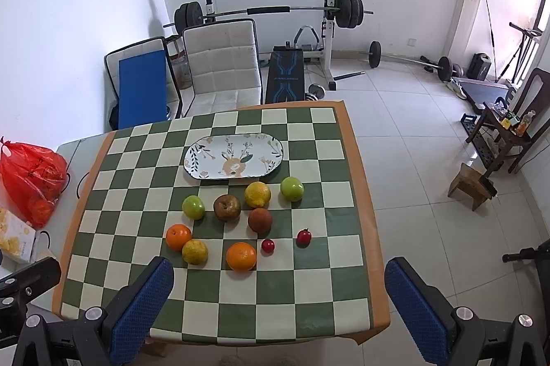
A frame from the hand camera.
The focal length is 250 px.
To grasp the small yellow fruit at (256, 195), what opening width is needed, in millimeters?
61 mm.
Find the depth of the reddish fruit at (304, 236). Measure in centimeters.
54.8 cm.
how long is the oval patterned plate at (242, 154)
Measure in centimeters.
27.9 cm.
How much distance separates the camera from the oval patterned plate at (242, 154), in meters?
0.707 m.
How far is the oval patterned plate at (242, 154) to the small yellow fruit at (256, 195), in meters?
0.178 m.
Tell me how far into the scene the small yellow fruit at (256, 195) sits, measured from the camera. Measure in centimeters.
57.5 cm.
